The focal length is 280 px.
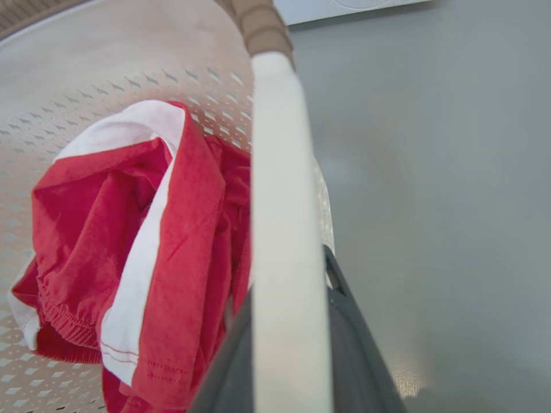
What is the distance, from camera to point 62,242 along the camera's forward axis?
17.8 cm

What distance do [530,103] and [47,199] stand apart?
472 mm

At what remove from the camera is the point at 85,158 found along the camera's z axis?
0.18m

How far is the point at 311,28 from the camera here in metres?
0.42

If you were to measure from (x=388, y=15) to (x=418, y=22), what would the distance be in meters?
0.04

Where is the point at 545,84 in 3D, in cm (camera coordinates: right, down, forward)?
(32.3, -14.7, 30.5)

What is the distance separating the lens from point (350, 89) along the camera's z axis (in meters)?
0.39

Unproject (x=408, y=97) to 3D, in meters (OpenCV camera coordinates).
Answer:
(0.174, -0.142, 0.356)

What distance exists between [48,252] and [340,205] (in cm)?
27.9

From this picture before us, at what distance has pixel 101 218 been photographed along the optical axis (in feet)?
0.57

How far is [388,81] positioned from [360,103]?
4.8 cm

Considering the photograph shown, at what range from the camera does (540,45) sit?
0.32m

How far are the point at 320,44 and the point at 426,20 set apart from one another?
0.486ft

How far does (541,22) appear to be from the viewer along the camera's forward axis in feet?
1.04

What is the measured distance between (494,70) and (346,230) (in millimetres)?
275

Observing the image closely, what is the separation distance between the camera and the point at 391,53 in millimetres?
377

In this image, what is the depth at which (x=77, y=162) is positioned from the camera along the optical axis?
17.5cm

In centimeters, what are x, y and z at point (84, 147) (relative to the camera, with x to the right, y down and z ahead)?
(-11.6, -3.6, 17.6)
